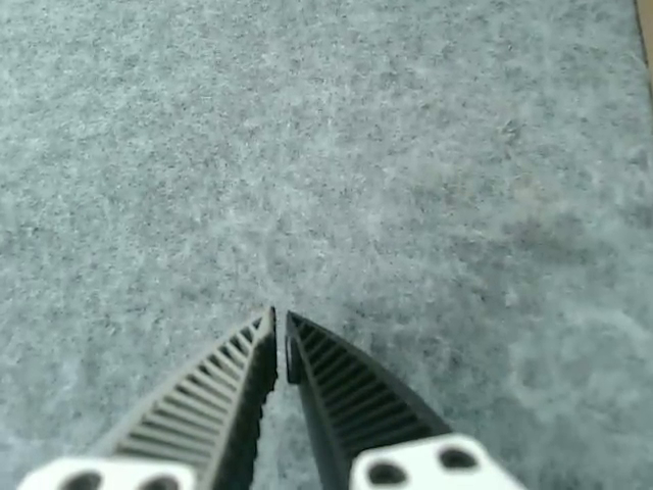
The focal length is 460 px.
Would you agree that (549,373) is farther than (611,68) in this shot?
No

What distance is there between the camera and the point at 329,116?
19.9cm

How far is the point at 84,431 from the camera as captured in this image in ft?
0.51

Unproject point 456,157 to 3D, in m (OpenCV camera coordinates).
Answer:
(0.054, -0.036, 0.187)

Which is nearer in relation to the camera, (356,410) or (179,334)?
(356,410)

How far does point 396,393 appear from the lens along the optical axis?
9.2 cm

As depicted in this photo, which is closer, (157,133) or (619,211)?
(619,211)

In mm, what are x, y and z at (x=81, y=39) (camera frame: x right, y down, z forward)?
(-120, -102, 229)

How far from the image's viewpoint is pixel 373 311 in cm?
16.5

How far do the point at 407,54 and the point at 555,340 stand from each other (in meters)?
0.14

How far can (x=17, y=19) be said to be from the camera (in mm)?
238

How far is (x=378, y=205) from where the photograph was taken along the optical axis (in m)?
0.18

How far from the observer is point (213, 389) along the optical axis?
0.314 feet

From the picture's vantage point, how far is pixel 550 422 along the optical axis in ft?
0.48

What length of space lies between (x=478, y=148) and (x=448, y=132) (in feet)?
0.05

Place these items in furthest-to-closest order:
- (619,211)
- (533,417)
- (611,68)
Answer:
1. (611,68)
2. (619,211)
3. (533,417)

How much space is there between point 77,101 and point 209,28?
0.233 feet

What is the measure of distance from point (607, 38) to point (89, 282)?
24.4cm

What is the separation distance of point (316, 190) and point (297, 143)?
0.02 m

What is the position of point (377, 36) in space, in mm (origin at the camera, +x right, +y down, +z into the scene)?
(25, -98, 215)

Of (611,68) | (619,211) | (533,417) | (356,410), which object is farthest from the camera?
(611,68)

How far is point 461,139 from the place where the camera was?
190mm

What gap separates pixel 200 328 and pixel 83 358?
4.2 cm
